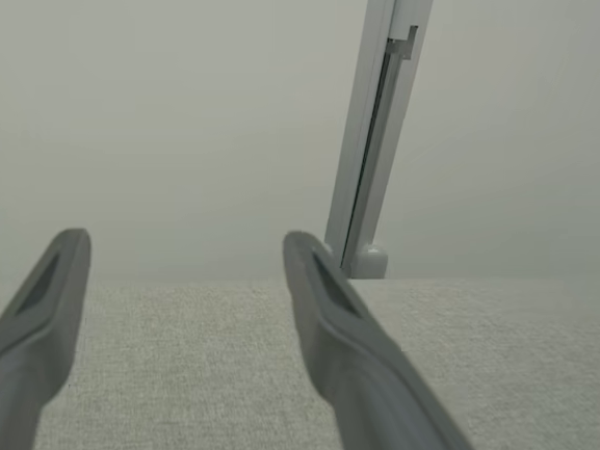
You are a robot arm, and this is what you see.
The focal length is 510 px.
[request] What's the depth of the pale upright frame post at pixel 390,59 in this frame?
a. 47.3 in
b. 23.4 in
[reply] b.
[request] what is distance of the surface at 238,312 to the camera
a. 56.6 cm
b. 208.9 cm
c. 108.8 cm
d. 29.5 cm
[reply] d.
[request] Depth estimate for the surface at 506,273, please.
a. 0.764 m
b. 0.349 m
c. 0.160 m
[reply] a.
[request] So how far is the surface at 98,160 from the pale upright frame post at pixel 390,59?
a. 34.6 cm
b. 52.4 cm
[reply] a.
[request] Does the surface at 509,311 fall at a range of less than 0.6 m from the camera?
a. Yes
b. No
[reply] a.
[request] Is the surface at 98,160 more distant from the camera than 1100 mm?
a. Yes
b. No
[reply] b.
